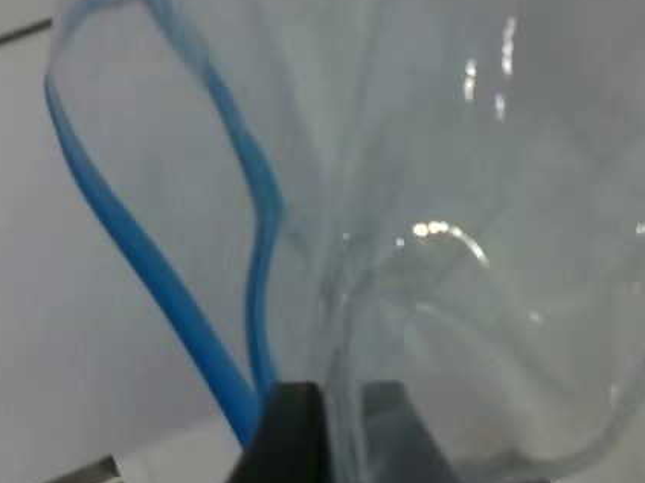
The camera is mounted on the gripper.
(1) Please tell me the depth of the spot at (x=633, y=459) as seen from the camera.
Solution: approximately 39.1cm
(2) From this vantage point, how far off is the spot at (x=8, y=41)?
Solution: approximately 59.5cm
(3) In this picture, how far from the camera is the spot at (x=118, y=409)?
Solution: approximately 74.8cm
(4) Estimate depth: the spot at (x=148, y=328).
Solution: approximately 72.6cm
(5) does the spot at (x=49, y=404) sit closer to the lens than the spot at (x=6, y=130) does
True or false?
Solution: false
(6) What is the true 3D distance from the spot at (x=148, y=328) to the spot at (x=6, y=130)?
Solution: approximately 19.2cm
